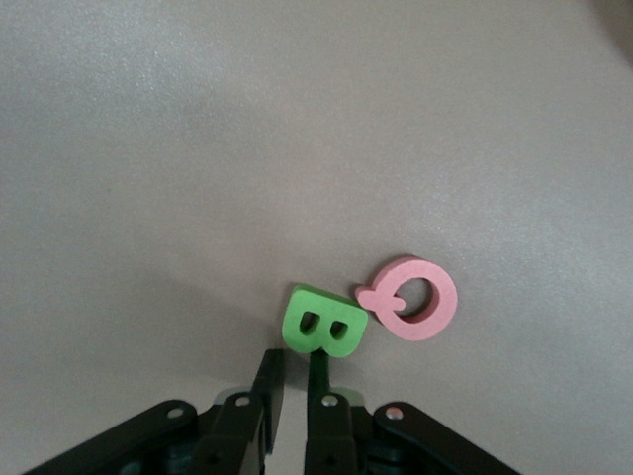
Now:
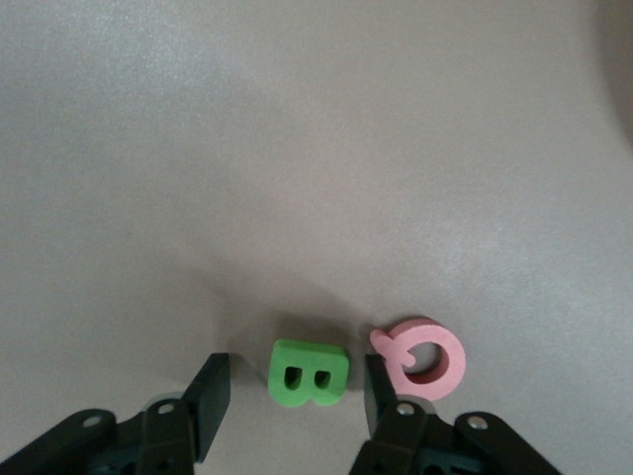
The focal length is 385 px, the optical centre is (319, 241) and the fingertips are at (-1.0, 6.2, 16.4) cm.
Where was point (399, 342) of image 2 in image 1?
[382, 290]
